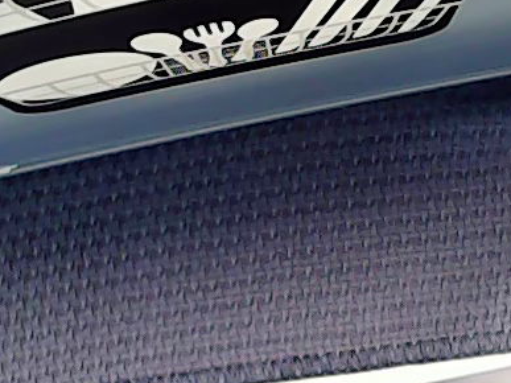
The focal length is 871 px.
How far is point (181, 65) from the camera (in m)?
0.214
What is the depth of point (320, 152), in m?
0.285
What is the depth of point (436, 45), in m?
0.239
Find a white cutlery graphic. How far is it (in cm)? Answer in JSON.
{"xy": [208, 36], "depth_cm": 19.8}
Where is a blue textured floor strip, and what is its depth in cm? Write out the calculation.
Pixel: (248, 254)
Endpoints: (251, 127), (291, 378)
Size in the image = sqrt((291 - 251)^2 + (378 - 127)^2) = 254 px
Actual size ≈ 8.5 cm
Distance = focal length * actual size / size in the image = 871 * 8.5 / 254 = 29.1 cm
